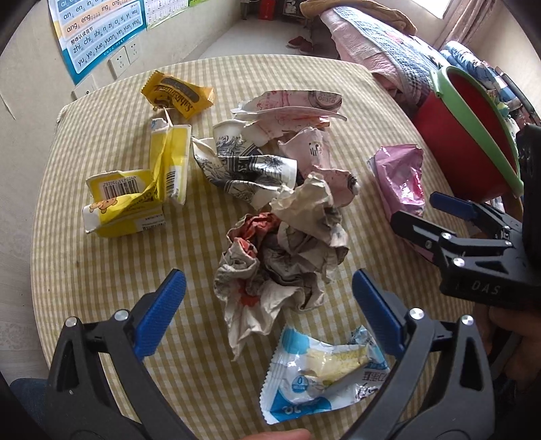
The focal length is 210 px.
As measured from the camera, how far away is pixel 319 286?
0.11 meters

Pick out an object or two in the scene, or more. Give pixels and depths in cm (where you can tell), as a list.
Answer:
- crumpled paper wad [281,257]: 11.6 cm
- yellow candy wrapper [178,95]: 15.9 cm
- yellow checked tablecloth [112,271]: 12.4 cm
- bed [382,51]: 30.6 cm
- blue-white snack wrapper [321,369]: 9.9 cm
- yellow carton [135,193]

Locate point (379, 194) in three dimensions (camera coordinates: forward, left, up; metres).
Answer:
(0.185, -0.110, 0.018)

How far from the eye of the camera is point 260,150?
7.05 inches

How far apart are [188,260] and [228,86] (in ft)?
0.67

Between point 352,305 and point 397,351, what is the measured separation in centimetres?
9.1

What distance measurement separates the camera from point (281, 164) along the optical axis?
0.14 m

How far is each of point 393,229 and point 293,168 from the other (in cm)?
8.8

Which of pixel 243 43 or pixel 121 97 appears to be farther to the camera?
pixel 243 43

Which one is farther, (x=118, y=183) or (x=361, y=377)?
(x=118, y=183)

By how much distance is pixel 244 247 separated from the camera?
10.2 cm

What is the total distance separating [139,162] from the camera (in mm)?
163

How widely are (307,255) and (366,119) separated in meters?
0.21

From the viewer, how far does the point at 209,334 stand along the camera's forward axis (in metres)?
0.12

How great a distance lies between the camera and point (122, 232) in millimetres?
126

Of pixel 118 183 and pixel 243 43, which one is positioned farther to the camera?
pixel 243 43

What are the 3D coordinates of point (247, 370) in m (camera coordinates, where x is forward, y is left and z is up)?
(0.114, 0.015, -0.110)

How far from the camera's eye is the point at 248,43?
1.12m
